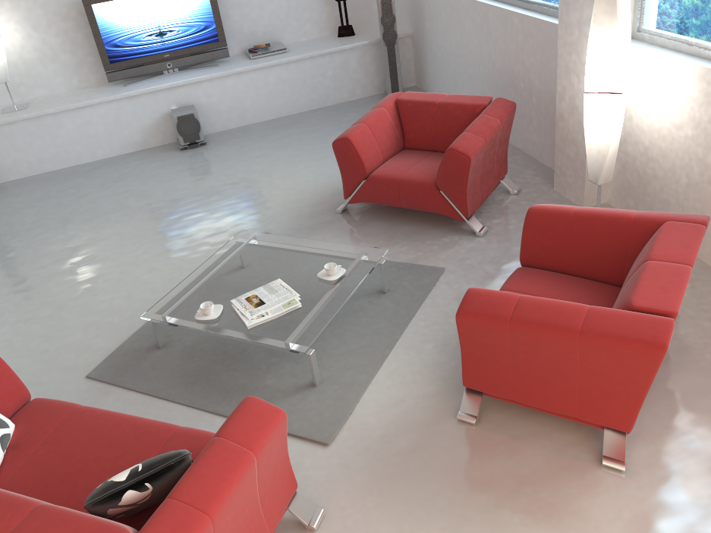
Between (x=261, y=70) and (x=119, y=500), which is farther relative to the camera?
(x=261, y=70)

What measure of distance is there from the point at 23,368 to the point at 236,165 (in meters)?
3.09

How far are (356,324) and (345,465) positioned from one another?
1.12 metres

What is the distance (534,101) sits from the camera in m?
5.68

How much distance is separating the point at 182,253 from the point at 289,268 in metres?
1.36

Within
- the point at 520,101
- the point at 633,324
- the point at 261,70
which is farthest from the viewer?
the point at 261,70

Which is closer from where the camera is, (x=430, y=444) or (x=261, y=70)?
(x=430, y=444)

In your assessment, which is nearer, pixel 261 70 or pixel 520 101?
pixel 520 101

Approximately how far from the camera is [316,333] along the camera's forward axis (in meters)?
3.69

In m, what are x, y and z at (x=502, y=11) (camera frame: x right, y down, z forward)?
(1.26, -2.19, 5.77)

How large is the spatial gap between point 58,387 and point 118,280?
3.87 feet

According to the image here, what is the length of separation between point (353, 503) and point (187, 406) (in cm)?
120

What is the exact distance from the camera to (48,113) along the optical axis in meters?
6.95

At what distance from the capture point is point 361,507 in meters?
3.02

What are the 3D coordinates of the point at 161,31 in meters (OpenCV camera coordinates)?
(-2.10, -2.55, 7.31)

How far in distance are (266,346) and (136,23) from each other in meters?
4.95

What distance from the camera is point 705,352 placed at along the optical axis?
11.7 ft

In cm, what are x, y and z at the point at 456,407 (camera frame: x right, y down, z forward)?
(52, 73, 348)

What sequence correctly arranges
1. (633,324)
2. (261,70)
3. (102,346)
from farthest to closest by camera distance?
1. (261,70)
2. (102,346)
3. (633,324)

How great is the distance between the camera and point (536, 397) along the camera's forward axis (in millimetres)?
3183

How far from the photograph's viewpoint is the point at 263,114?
7733 mm

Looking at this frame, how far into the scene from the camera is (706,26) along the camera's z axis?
3912 mm

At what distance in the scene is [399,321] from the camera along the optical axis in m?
4.16
